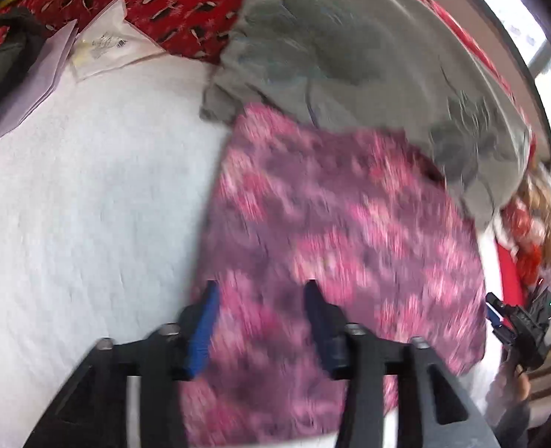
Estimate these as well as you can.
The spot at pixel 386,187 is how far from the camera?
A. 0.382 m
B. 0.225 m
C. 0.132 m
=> B.
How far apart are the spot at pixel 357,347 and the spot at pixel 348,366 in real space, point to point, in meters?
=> 0.008 m.
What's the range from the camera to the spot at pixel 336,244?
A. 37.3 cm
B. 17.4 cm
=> B.
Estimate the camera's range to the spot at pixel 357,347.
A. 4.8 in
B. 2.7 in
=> B.
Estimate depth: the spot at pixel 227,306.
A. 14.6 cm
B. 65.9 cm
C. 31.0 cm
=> A.
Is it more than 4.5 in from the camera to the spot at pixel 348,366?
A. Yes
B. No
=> B.
